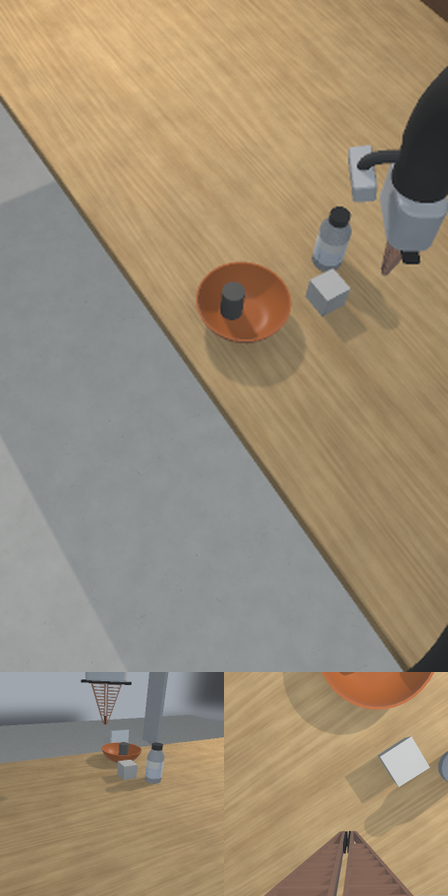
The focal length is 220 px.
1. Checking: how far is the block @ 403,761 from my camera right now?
Its depth is about 256 millimetres.
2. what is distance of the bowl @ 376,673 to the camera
That's 280 millimetres.
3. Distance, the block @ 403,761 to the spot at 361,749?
Estimated: 67 millimetres.
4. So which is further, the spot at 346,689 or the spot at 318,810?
The spot at 318,810 sits farther back.
